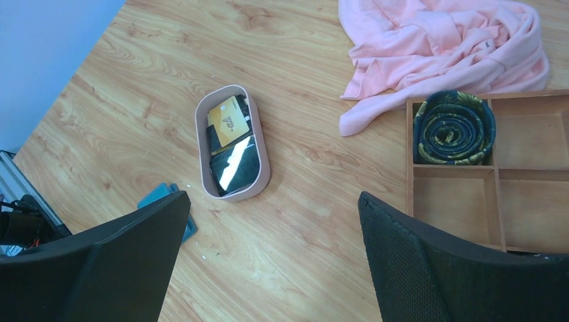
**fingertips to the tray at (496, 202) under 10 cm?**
No.

